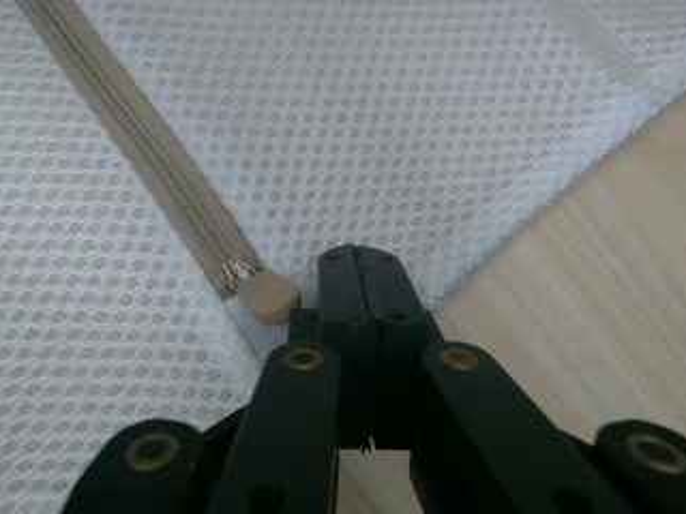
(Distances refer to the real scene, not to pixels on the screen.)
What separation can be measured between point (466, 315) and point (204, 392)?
0.213 feet

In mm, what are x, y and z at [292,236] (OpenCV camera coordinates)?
(-13, -5, 114)

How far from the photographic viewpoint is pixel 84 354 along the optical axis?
10.4 cm

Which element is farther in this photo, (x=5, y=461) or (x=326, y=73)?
(x=326, y=73)

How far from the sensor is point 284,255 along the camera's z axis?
111mm

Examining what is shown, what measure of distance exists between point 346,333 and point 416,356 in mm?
10

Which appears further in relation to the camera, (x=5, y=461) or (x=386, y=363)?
(x=5, y=461)

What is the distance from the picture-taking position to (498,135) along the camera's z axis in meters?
0.125

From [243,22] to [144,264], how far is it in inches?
2.69

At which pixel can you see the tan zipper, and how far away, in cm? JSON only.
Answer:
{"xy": [151, 161], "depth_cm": 11.3}

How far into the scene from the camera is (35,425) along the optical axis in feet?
0.327

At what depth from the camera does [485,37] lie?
0.130m

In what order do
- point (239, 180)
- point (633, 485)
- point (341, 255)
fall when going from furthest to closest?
point (239, 180), point (341, 255), point (633, 485)

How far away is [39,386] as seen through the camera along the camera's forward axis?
0.333ft

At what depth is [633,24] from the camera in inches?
5.35

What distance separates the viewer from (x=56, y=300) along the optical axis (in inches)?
4.15

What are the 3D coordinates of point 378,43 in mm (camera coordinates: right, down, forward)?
(9, -57, 126)
